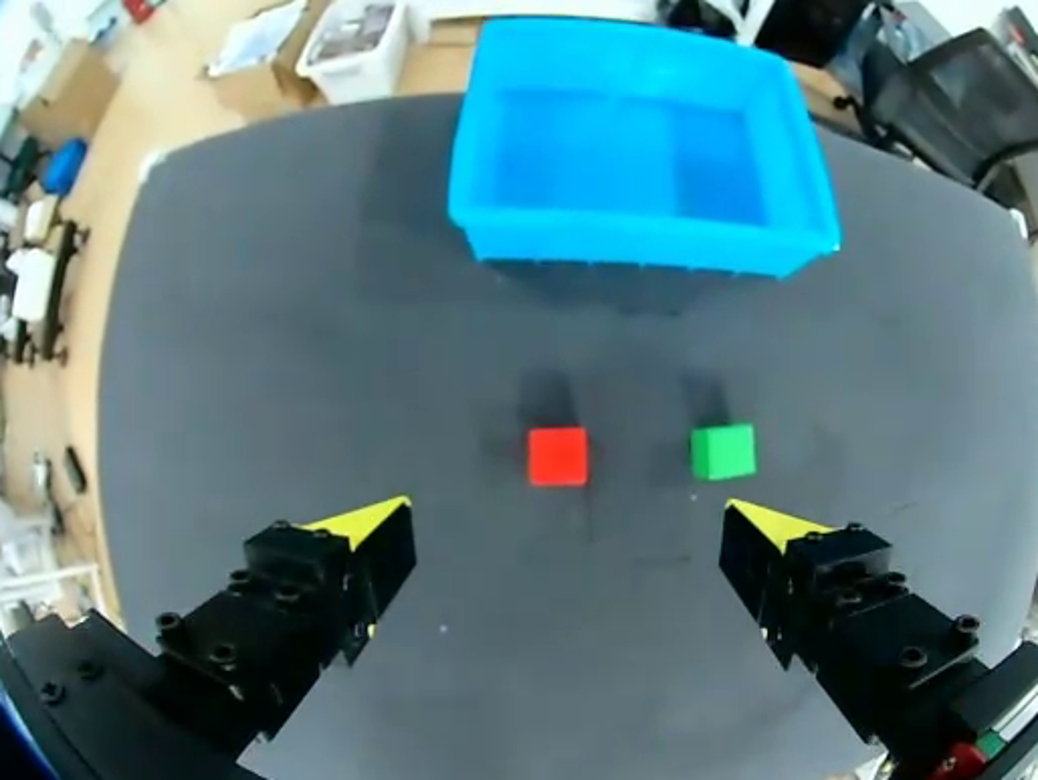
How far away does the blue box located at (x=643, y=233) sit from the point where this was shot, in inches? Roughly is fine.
9 in

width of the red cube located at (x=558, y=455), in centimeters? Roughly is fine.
3 cm

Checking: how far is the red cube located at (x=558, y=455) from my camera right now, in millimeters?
225 mm

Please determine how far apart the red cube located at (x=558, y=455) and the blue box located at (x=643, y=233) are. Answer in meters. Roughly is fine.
0.13 m

